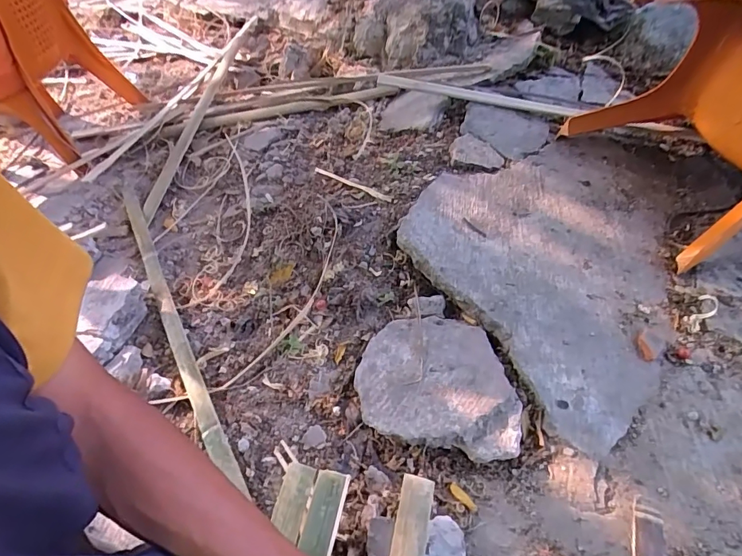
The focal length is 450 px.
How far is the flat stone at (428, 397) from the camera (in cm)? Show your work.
Endpoints: (355, 389), (514, 389)
Physical span ≈ 21.5 cm
Span in the image = 514 - 355 = 159 px
Distance = focal length × physical span / span in the image = 450 × 21.5 / 159 = 60.8 cm
